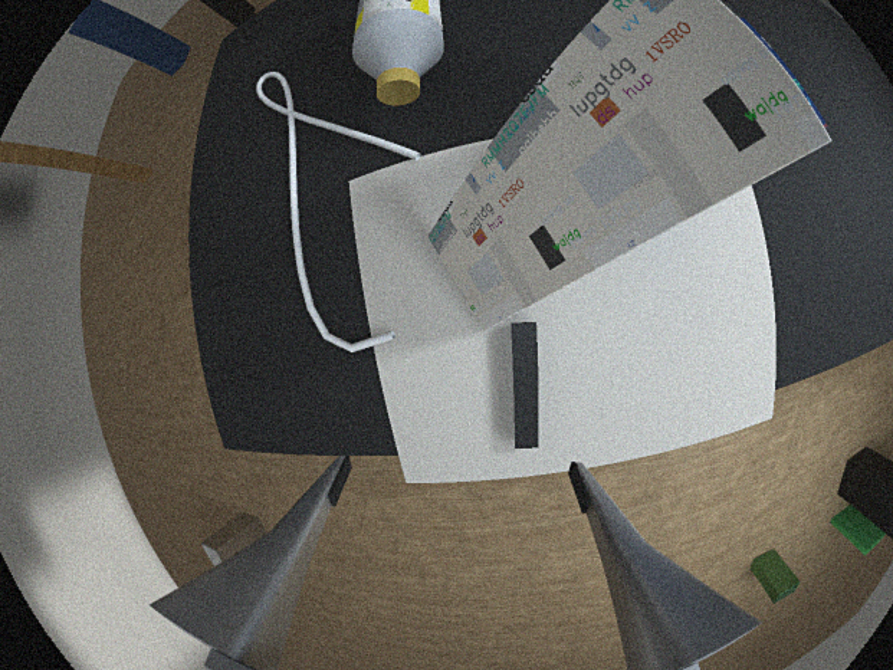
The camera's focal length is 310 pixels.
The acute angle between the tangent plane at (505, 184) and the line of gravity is 41 deg.
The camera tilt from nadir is 15 deg.
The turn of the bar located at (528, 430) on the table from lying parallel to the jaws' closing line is 85 deg.
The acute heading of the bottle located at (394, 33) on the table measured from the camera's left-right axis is 85 deg.
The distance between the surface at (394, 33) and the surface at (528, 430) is 28.5 centimetres.
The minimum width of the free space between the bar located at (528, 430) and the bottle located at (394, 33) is 17.2 centimetres.
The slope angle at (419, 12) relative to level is 45 deg.
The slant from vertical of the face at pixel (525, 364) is 90 deg.
